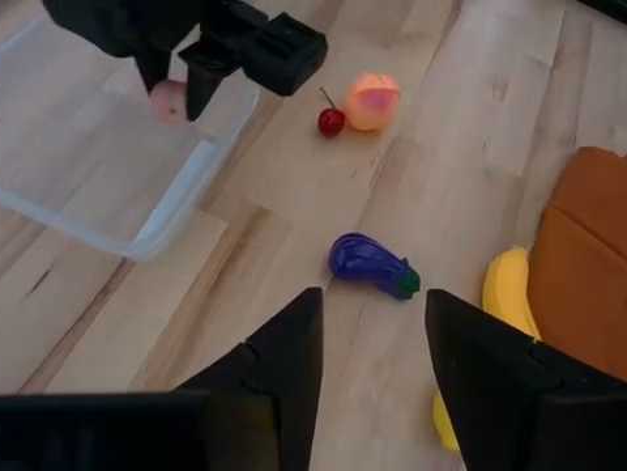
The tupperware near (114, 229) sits 12.3 inches from the camera.
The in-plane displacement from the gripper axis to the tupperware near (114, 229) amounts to 7.0 inches left and 1.7 inches down.
